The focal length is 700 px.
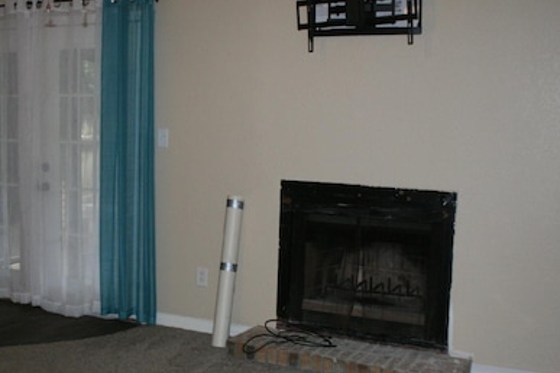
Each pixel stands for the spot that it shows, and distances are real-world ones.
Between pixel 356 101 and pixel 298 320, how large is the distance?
4.17ft

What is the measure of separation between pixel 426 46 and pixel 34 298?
2.94 meters

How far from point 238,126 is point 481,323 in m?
1.73

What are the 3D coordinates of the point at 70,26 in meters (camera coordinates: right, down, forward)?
(-1.33, -1.01, 4.42)

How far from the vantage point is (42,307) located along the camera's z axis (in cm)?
451

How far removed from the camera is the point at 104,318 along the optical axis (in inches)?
172

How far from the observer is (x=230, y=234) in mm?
3956

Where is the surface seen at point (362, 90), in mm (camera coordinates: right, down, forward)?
(439, -513, 3788)

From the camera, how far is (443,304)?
12.0 feet

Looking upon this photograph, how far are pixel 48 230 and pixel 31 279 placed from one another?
37 centimetres

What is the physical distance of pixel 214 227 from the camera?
4208 millimetres

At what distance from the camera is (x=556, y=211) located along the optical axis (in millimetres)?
3438

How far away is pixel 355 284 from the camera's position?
3.87 meters

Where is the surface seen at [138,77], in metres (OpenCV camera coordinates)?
(-0.85, -0.65, 4.21)

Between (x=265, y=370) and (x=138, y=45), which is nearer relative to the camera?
(x=265, y=370)

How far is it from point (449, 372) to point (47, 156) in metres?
2.82

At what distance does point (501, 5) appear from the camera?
11.5 ft

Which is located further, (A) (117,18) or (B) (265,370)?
(A) (117,18)

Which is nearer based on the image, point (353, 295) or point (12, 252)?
point (353, 295)

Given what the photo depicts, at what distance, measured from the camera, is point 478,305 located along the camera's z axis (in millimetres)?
3592

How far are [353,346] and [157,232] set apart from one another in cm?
145
